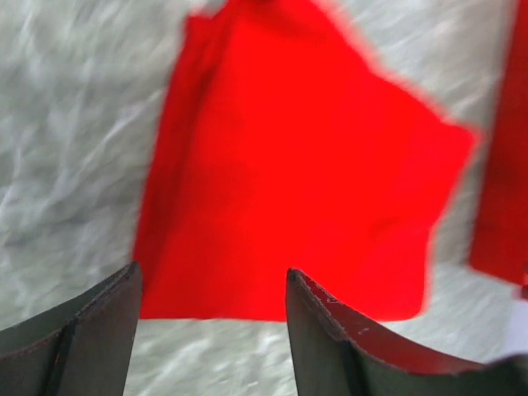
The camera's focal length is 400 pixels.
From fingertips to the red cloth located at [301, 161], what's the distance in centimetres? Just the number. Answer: 14.0
